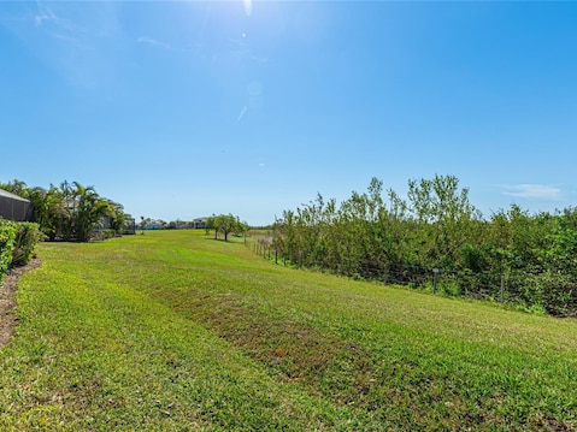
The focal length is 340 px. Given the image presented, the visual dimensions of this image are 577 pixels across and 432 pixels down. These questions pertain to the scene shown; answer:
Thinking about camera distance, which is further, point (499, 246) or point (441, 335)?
point (499, 246)

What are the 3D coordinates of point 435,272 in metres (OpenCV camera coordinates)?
(6.05, 2.36, 14.41)

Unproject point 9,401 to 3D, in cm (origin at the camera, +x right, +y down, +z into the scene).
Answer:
(-273, 181, 313)

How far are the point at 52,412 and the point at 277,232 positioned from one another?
84.2ft

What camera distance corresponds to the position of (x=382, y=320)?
22.1 ft

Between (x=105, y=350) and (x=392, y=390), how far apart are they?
388 cm

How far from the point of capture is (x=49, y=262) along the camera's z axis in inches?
472

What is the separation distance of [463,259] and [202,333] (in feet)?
43.8

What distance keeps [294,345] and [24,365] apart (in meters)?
3.58

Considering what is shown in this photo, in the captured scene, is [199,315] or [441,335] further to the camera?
[199,315]

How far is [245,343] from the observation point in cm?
562

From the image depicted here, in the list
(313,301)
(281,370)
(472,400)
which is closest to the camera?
(472,400)

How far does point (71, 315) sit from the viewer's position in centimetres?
592

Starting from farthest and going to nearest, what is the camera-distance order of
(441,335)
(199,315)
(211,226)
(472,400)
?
(211,226) → (199,315) → (441,335) → (472,400)

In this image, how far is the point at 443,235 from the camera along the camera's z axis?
16407 millimetres

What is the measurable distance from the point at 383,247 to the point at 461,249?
3.70 meters

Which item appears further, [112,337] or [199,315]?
[199,315]

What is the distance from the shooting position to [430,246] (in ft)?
54.3

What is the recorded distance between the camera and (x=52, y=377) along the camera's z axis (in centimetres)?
370

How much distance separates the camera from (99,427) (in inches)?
119

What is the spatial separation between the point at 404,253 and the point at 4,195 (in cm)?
2105

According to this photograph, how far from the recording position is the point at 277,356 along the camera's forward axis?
5.12 meters

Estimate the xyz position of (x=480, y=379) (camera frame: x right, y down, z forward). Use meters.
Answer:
(2.27, 1.95, 4.16)
